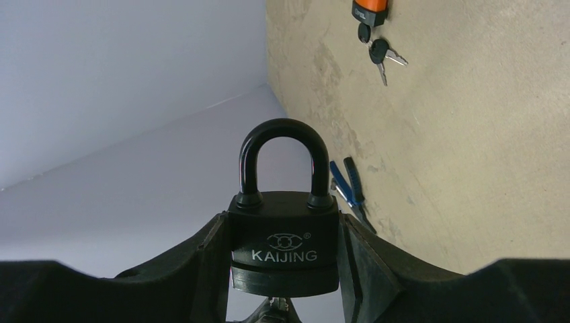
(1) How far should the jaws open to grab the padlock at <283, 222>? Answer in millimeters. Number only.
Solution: 51
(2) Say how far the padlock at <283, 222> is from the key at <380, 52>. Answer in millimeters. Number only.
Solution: 306
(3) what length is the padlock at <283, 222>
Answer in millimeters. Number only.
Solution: 86
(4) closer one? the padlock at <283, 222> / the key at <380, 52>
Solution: padlock
